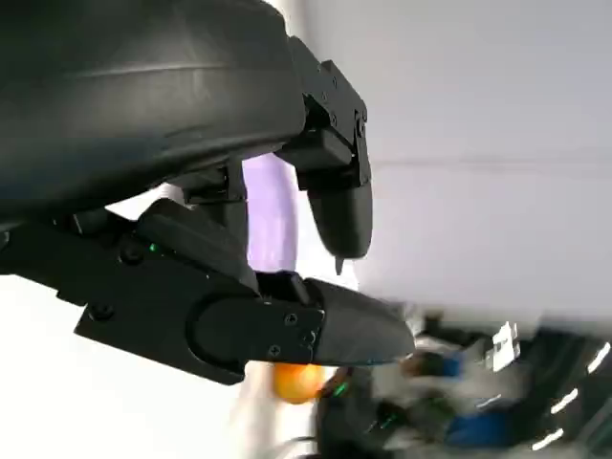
From the lens, the lavender plate at (270, 215) is about 0.39 metres away.
In camera coordinates, the point at (514, 124) has a depth of 0.59 metres.
The z-distance from the camera to the point at (86, 394) is 0.20 metres.
The camera's distance to the point at (30, 283) comes out to 0.18 metres.
The estimated depth of the point at (484, 141) from the camera is 0.61 metres.
